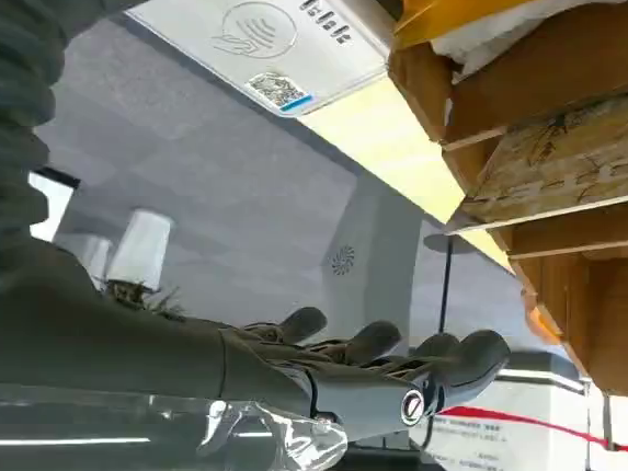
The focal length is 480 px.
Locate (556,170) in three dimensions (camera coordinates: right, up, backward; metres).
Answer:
(0.052, 0.014, -0.096)

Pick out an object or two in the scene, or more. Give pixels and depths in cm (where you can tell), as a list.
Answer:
- white card sensor [260,29]
- patterned card [616,149]: 8.9 cm

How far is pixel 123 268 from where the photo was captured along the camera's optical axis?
2915 mm

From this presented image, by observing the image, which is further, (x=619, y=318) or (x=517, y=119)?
(x=619, y=318)

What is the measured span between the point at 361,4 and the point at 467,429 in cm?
641.3

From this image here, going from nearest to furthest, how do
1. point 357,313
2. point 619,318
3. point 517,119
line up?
point 517,119, point 619,318, point 357,313

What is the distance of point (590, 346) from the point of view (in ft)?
0.674

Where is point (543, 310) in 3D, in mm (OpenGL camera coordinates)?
(94, -31, -185)

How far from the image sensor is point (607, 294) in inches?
8.16

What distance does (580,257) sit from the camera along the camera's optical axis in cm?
21.2

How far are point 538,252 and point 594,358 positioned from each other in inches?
3.19

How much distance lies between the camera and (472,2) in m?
0.123

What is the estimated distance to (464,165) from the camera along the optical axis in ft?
0.515

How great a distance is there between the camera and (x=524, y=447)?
17.169 ft

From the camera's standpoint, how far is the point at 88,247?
12.611ft

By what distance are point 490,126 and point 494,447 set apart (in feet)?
20.597

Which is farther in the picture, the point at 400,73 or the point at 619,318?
the point at 619,318

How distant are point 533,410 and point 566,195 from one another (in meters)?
6.155
